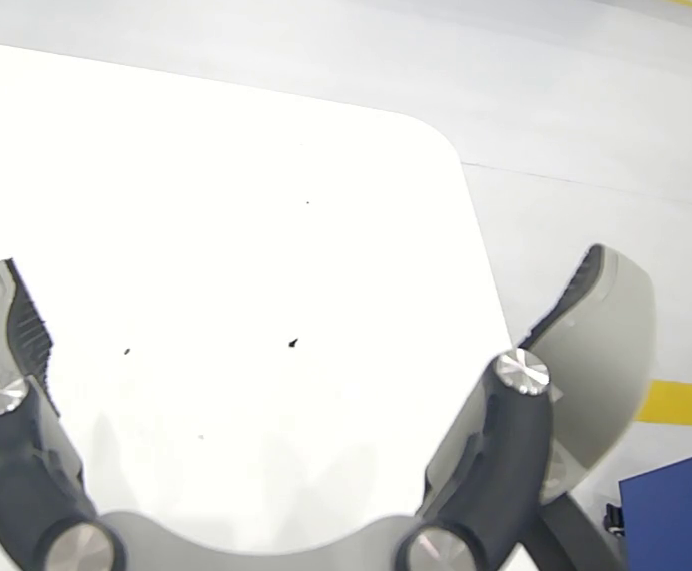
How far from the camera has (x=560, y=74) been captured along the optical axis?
191.7 cm

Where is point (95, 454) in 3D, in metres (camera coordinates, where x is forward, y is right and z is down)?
(0.217, -0.117, 0.079)

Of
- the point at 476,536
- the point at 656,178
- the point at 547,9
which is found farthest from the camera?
the point at 547,9

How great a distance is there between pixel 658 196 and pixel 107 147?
5.748 ft

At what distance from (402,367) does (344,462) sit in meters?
0.065

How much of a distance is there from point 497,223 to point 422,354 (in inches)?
45.16

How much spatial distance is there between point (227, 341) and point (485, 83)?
176.4 cm

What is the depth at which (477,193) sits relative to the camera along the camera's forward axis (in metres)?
1.410

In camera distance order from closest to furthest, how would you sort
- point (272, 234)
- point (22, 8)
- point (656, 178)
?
point (272, 234), point (22, 8), point (656, 178)

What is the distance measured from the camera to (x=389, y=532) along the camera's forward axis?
2.70 inches

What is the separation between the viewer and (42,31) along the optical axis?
52.32 inches

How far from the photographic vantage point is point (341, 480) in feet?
0.802

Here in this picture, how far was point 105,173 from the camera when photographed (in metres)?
0.307

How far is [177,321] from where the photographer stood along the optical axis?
0.265 metres

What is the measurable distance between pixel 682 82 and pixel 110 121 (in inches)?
101.52

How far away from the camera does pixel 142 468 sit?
0.220 metres

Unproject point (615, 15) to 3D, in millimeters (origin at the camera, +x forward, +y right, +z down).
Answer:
(2410, 1360, -1354)

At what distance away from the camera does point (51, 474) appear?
7.2 cm

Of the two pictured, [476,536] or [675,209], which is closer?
[476,536]

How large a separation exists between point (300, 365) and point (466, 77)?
1737mm

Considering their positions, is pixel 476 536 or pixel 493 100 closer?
pixel 476 536

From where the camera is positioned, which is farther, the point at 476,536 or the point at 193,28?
the point at 193,28

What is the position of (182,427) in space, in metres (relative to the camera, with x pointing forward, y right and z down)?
(0.235, -0.081, 0.070)
